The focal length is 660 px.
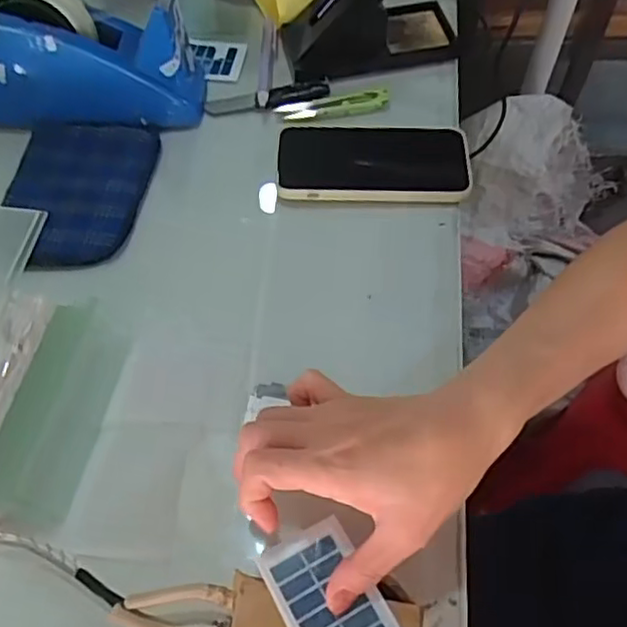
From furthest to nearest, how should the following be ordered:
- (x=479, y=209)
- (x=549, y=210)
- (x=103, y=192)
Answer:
(x=549, y=210)
(x=479, y=209)
(x=103, y=192)

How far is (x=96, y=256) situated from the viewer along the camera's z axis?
524 millimetres

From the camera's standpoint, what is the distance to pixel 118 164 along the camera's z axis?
1.874 feet

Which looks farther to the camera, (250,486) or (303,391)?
(303,391)

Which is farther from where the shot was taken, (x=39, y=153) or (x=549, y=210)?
(x=549, y=210)

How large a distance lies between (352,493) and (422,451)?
0.136 ft

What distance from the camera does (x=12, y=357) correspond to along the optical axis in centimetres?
40.2

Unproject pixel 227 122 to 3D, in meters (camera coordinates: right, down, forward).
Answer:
(-0.079, -0.174, 0.607)

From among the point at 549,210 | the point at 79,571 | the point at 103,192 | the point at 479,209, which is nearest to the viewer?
the point at 79,571

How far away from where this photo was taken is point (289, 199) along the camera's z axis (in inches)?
21.73

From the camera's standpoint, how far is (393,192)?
1.791 ft

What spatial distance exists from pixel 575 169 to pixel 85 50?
0.864 m

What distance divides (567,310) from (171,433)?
25.8 centimetres

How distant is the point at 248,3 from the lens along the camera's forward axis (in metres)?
0.706

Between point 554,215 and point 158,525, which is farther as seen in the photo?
point 554,215

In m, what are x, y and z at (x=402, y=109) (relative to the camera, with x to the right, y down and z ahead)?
(0.081, -0.185, 0.614)

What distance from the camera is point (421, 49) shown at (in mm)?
651

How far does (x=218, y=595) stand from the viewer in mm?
352

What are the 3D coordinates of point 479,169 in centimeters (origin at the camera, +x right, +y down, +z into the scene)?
(23.5, -20.3, 95.7)

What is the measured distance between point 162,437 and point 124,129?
30.1 cm

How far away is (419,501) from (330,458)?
5.0cm

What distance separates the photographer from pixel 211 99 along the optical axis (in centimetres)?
62.9

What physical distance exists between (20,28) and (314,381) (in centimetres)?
39.4
